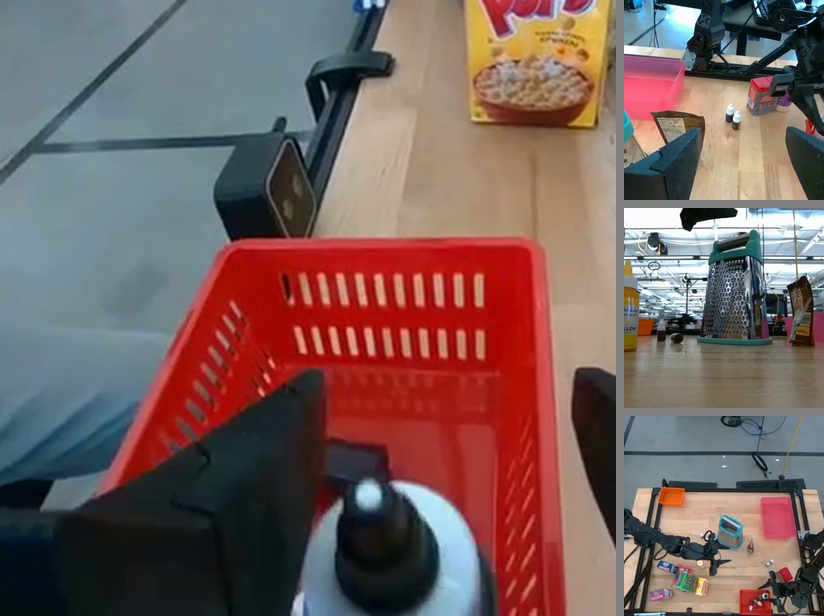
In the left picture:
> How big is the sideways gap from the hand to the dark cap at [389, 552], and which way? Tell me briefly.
Looks like 0.011 m to the left.
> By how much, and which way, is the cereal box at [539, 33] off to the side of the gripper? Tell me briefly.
0.064 m to the right, roughly.
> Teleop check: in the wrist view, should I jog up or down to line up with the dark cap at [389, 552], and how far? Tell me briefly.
Around 0.004 m down, I think.
